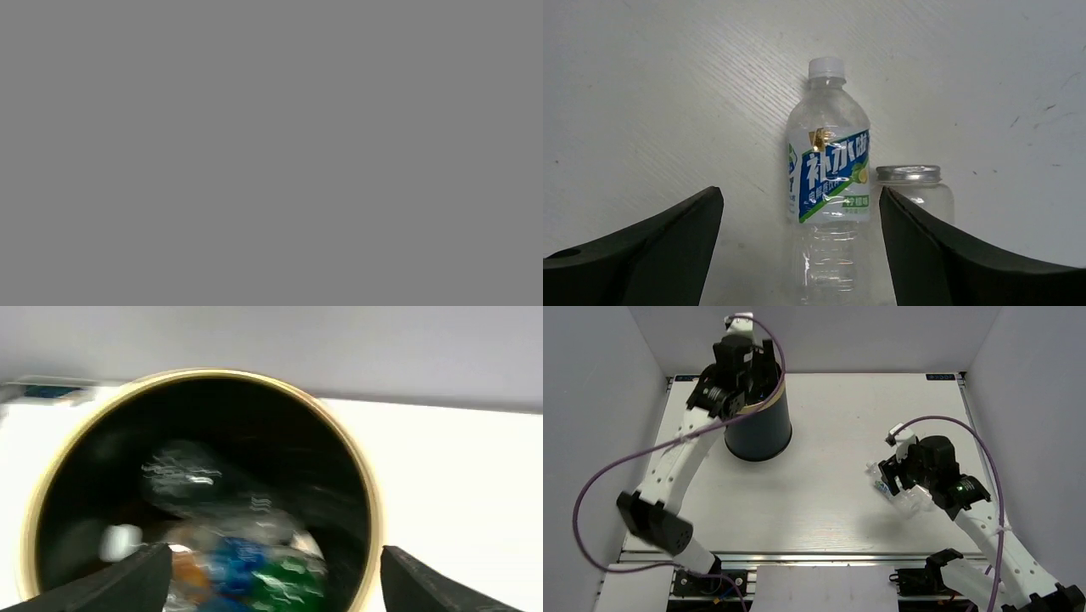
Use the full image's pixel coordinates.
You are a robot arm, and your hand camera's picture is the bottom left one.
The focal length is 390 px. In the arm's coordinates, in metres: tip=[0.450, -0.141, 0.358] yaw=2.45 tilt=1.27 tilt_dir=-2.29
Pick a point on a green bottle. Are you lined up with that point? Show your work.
Green bottle: at (294, 591)
Going straight down, the gripper lands at: (262, 610)
Offset right in the image ≈ 0.024 m
Offset up in the image ≈ 0.013 m
Image right, in the arm's axes = (cos(yaw), sin(yaw)) = (cos(2.45), sin(2.45)) = (-0.770, 0.638)
Image up, in the arm's axes = (-sin(yaw), cos(yaw)) = (-0.638, -0.770)
Move = offset right × image right + offset up × image up = 0.024 × (-0.770, 0.638) + 0.013 × (-0.638, -0.770) = (-0.027, 0.005) m
Goal = tip + move = (0.450, -0.141) + (-0.027, 0.005) = (0.423, -0.136) m
Length of the move = √((-0.027)² + 0.005²) = 0.027 m
Lined up (within 0.02 m)? 0.027 ≥ 0.02, so no
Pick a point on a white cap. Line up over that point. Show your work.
White cap: at (123, 541)
Going straight down, the gripper lands at: (262, 610)
Offset right in the image ≈ -0.116 m
Offset up in the image ≈ 0.055 m
Image right, in the arm's axes = (cos(yaw), sin(yaw)) = (cos(2.45), sin(2.45)) = (-0.770, 0.638)
Image up, in the arm's axes = (-sin(yaw), cos(yaw)) = (-0.638, -0.770)
Move = offset right × image right + offset up × image up = -0.116 × (-0.770, 0.638) + 0.055 × (-0.638, -0.770) = (0.054, -0.116) m
Goal = tip + move = (0.450, -0.141) + (0.054, -0.116) = (0.504, -0.257) m
Length of the move = √(0.054² + (-0.116)²) = 0.128 m
Lined up already (within 0.02 m)? 0.128 ≥ 0.02, so no
